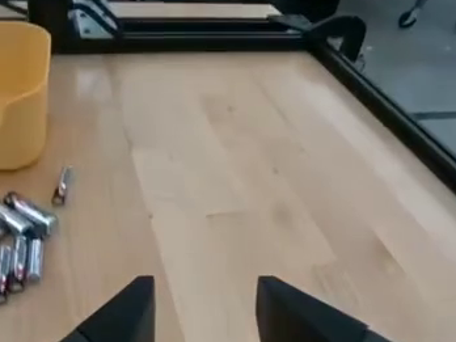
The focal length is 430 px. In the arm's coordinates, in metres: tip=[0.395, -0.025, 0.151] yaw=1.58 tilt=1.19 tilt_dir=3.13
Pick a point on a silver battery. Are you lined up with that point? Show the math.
Silver battery: at (42, 218)
Where the gripper would land if lowered straight down: below the picture
Offset right in the picture ≈ -0.095 m
Offset up in the picture ≈ 0.168 m
Picture right, in the arm's axes = (cos(yaw), sin(yaw)) = (cos(1.58), sin(1.58)) = (-0.009, 1.000)
Picture up, in the arm's axes = (-sin(yaw), cos(yaw)) = (-1.000, -0.009)
Move = offset right × picture right + offset up × picture up = -0.095 × (-0.009, 1.000) + 0.168 × (-1.000, -0.009) = (-0.167, -0.097) m
Goal = tip + move = (0.395, -0.025) + (-0.167, -0.097) = (0.228, -0.122) m
Distance to move = √((-0.167)² + (-0.097)²) = 0.193 m
Lined up (within 0.02 m)? 0.193 ≥ 0.02, so no
